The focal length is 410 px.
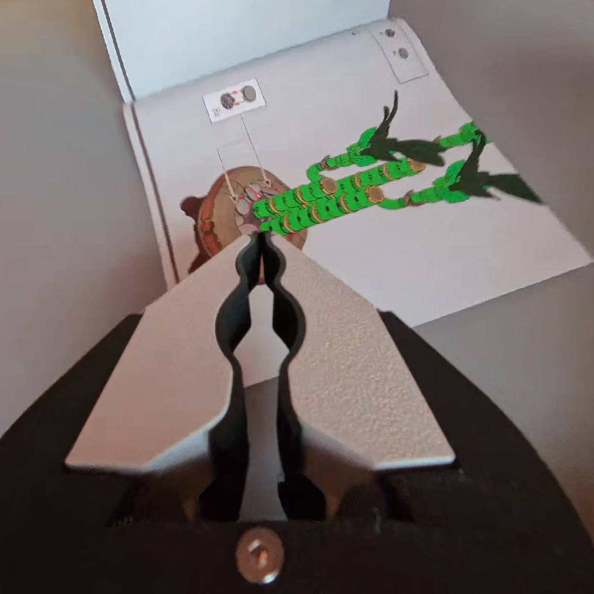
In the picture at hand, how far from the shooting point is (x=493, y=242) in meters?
0.186

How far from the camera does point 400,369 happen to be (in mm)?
84

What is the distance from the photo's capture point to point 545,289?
0.574ft

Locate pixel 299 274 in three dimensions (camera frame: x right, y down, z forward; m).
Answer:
(0.000, -0.007, 0.110)

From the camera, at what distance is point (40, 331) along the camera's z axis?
18.6cm

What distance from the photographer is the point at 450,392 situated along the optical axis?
8.0 cm

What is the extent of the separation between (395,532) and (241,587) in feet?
0.067

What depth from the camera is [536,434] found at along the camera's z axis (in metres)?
0.154

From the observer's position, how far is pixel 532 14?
0.804 feet

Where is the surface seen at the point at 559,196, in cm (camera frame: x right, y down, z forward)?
(11.8, -4.7, 19.2)

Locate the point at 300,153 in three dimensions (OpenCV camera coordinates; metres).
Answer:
(0.001, -0.078, 0.215)

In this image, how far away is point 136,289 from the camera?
0.191 metres

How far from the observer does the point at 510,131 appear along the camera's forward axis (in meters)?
0.210

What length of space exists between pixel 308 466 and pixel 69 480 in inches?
1.54
